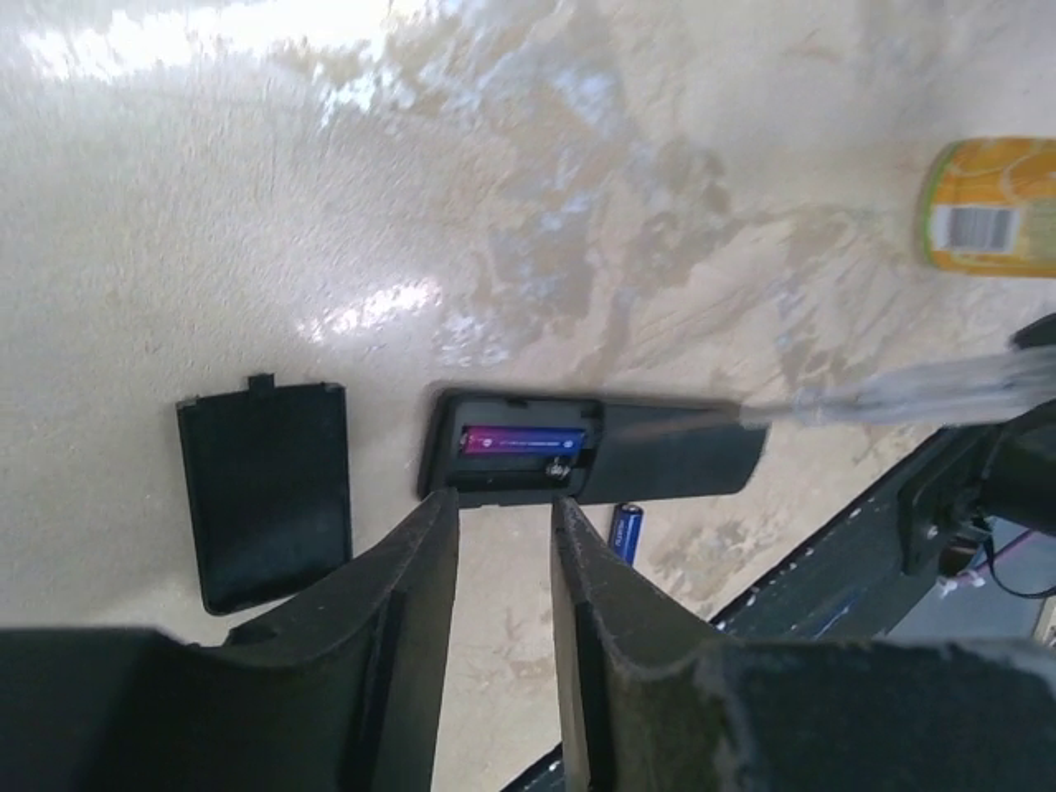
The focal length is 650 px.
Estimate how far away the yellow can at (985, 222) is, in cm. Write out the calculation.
Physical span ≈ 6.3 cm
Edge pixels: (985, 139), (985, 274)
Span in pixels = 274 − 139 = 135 px
Distance from the camera = focal length × physical span / span in pixels = 650 × 6.3 / 135 = 30.3 cm
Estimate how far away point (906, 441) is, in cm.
38.2
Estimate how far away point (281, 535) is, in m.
0.165
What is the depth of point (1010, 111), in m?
0.341
